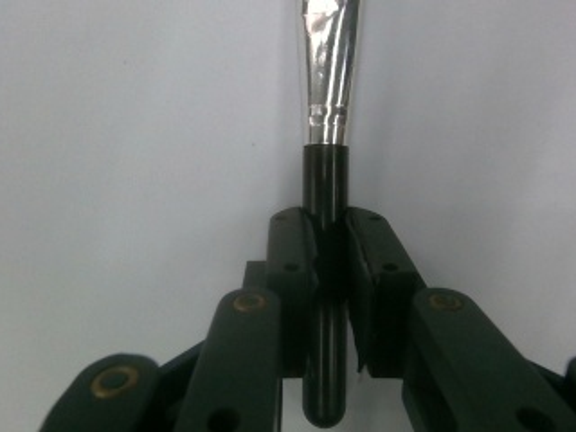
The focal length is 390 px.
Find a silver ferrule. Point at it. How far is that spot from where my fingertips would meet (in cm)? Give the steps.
Where the fingertips would meet: pixel (321, 242), depth: about 11.4 cm
Silver ferrule: pixel (326, 72), depth: about 9.3 cm
Forward = object depth - fingertip depth = 9.3 - 11.4 = -2.1 cm
Right of the fingertips: about 0.0 cm
Down from the fingertips: about -4.2 cm
Distance = sqrt(forward^2 + right^2 + down^2) = sqrt((-2.1)^2 + 0.0^2 + (-4.2)^2) = 4.7 cm
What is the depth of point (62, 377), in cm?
11.1
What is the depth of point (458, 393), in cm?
5.0
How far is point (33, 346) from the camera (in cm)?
11.0
